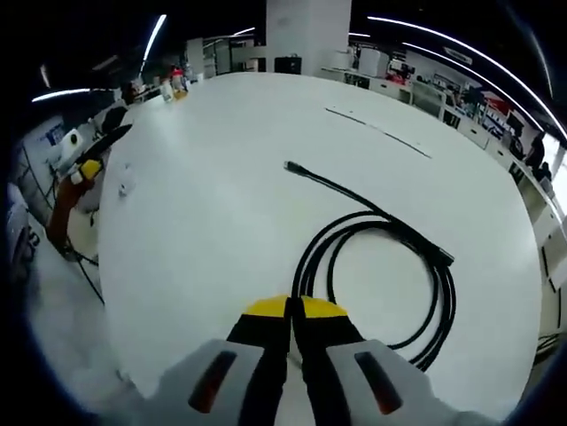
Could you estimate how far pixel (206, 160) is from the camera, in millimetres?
268

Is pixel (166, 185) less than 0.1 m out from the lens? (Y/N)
N

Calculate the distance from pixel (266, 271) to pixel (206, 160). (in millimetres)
211

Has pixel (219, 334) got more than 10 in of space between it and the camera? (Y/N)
N

